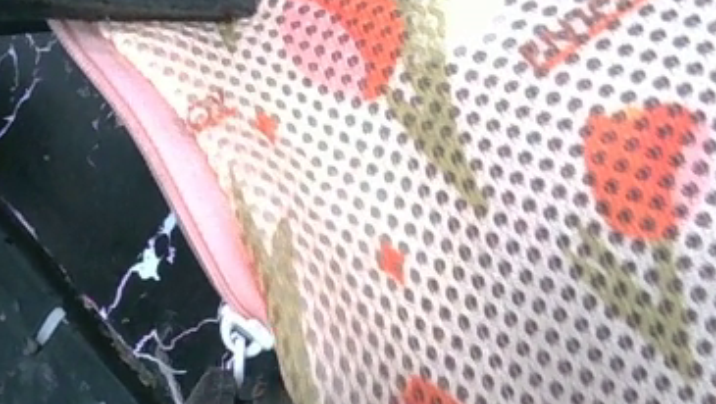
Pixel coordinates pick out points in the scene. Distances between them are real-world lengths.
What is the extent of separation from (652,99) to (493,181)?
26mm

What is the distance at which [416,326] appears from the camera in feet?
0.44

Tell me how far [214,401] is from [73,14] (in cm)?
7.5

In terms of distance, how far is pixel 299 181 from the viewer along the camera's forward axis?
0.15 meters

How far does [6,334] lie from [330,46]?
17.8cm

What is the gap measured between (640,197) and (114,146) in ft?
0.58

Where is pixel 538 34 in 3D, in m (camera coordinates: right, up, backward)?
(0.028, 0.026, -0.141)

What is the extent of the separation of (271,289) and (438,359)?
0.096 feet

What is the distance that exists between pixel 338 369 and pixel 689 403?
1.99 inches

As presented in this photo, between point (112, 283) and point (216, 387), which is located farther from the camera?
point (112, 283)

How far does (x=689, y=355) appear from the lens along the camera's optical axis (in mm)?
120

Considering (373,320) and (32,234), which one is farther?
(32,234)

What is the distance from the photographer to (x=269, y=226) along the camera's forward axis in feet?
0.47

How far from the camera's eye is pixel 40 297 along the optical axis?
26.8 centimetres

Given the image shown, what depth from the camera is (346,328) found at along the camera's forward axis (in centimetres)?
13.5

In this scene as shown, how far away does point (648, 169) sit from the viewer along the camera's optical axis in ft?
0.42

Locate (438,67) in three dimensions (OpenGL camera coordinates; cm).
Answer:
(1.3, 2.2, -14.4)

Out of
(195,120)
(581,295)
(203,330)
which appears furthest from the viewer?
(203,330)

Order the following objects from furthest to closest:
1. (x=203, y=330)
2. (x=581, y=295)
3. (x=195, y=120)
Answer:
(x=203, y=330), (x=195, y=120), (x=581, y=295)

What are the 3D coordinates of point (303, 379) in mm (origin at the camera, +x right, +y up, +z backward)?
(-9, -28, -133)

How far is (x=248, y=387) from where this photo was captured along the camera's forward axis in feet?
0.43

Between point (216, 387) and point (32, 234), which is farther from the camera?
point (32, 234)

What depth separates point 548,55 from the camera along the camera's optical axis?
5.48 inches
